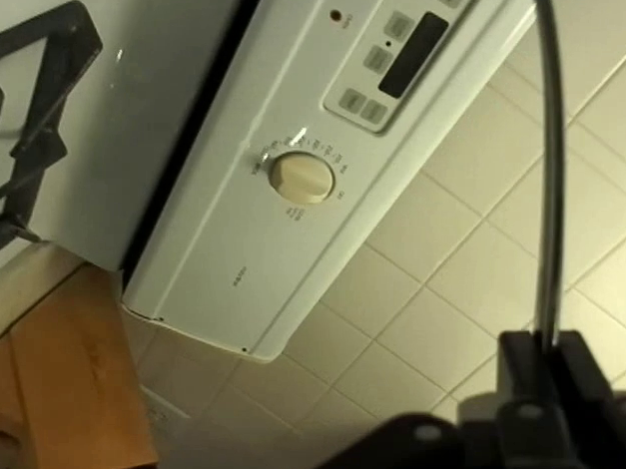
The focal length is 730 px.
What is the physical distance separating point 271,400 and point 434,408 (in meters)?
0.233

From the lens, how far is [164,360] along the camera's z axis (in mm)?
1032

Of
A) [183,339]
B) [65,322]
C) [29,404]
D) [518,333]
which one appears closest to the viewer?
[518,333]

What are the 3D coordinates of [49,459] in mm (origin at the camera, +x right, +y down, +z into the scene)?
(-274, 238, 801)

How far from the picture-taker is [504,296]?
0.753 m

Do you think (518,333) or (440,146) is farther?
(440,146)

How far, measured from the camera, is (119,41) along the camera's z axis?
621mm

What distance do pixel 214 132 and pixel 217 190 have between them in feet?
0.200

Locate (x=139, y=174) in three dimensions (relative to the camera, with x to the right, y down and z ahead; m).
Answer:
(-0.158, -0.055, 0.714)

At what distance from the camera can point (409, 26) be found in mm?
515

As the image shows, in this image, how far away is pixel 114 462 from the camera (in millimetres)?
817

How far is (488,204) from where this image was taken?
69.6cm

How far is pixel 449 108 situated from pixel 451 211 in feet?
0.588

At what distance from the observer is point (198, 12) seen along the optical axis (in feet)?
1.933

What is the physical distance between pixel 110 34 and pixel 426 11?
0.254 metres

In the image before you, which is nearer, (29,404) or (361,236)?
(361,236)

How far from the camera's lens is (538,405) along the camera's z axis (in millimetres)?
122

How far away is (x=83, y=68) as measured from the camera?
578 mm

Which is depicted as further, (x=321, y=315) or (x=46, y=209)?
(x=321, y=315)

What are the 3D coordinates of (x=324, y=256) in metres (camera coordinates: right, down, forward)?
(0.012, 0.021, 0.692)

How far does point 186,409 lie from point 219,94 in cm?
62.0

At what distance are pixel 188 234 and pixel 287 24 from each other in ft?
0.814

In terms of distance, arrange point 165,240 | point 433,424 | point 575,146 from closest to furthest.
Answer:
point 433,424 → point 575,146 → point 165,240
